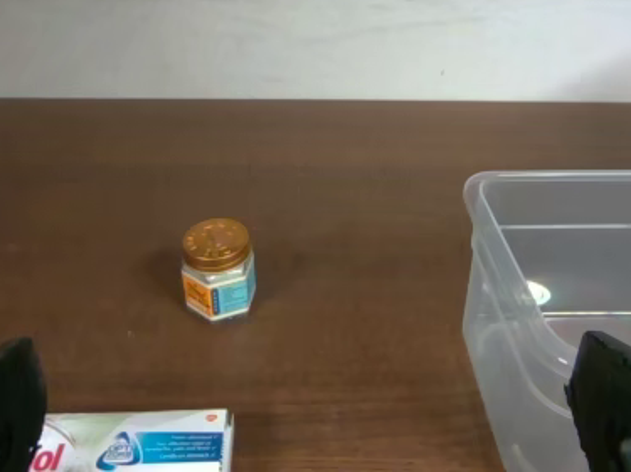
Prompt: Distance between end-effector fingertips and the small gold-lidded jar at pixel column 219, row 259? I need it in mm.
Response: 229

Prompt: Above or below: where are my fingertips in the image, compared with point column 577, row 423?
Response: above

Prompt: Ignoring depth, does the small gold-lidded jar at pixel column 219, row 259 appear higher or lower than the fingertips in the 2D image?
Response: higher

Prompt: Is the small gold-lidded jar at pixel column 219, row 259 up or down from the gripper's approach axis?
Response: down

